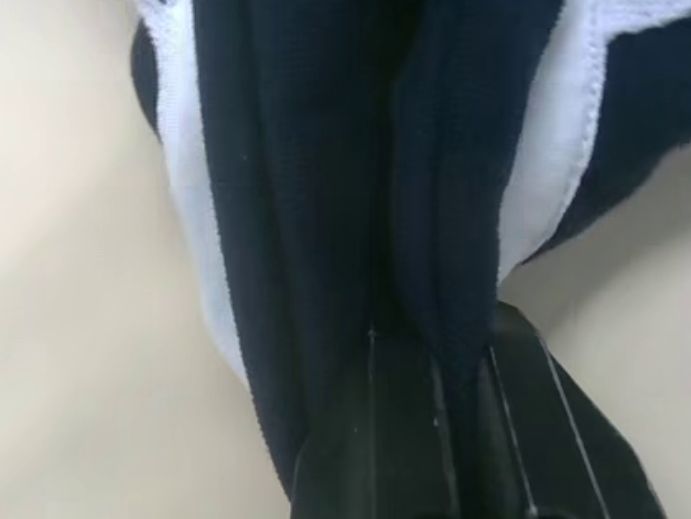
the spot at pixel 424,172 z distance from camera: 75 millimetres.
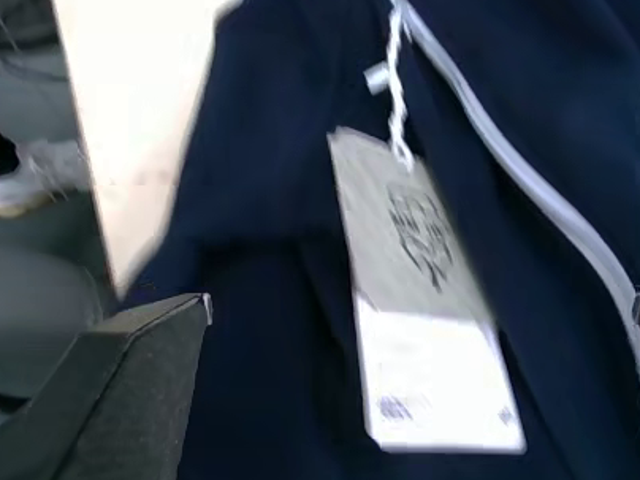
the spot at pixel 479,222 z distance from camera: 201 millimetres.
